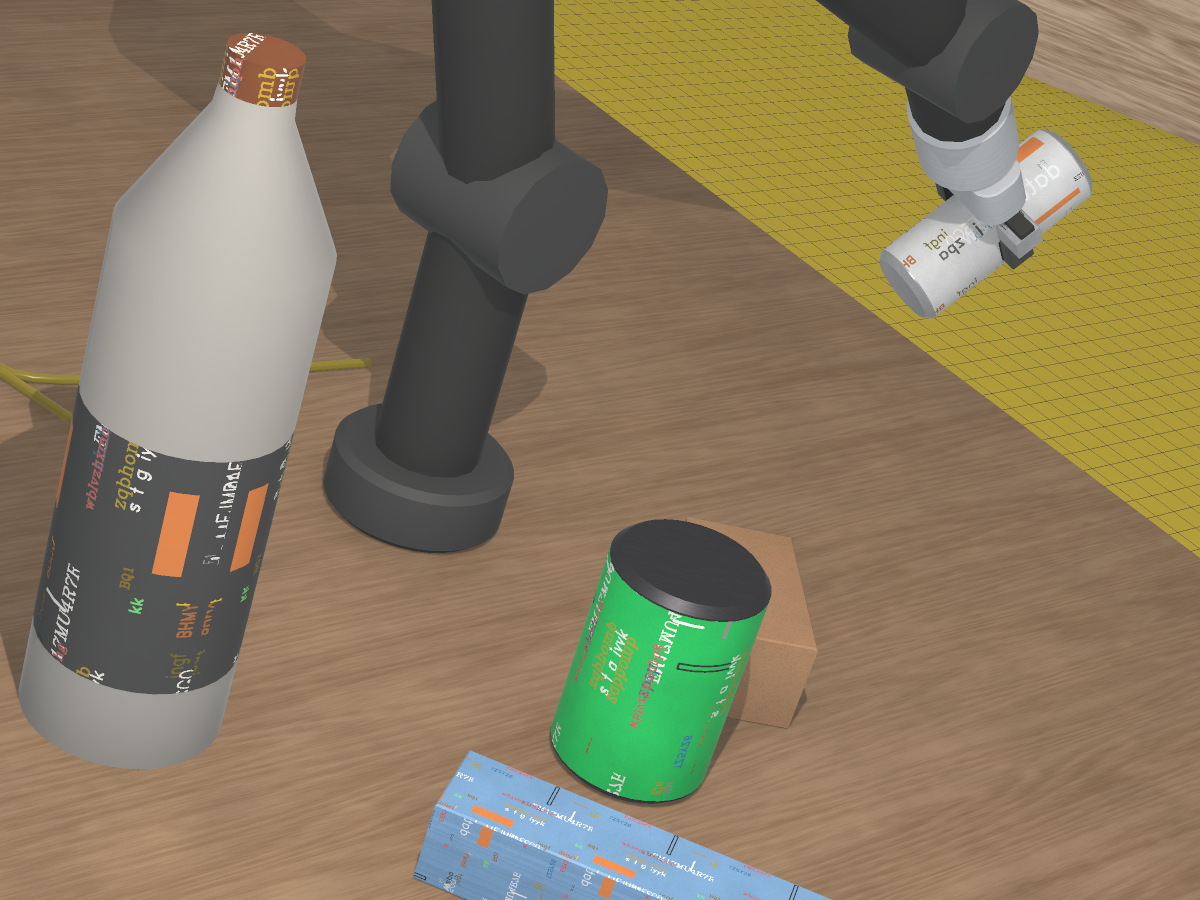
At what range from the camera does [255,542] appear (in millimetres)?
1042

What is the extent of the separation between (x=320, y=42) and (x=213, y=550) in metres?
0.840

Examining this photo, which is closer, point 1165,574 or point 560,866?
point 560,866

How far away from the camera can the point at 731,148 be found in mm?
3553

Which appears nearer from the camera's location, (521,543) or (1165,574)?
(521,543)

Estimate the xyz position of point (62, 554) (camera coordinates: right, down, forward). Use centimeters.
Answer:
(-21.8, 4.2, 103.7)

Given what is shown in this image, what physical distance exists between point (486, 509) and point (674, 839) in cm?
26.3

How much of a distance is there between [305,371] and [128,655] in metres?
0.140

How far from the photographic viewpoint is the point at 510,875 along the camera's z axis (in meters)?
1.046

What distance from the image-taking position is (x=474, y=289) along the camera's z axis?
3.995 feet

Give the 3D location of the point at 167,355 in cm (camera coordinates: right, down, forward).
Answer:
(-16.5, -3.6, 97.3)

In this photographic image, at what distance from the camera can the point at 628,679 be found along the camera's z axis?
3.650 feet

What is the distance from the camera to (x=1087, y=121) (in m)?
4.052

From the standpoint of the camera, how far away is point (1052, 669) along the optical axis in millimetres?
1343

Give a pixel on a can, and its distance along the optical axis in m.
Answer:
[972,243], 1.573 m

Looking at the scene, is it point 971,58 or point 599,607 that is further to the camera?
point 971,58

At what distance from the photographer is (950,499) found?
4.831 ft

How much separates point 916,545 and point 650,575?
13.76 inches
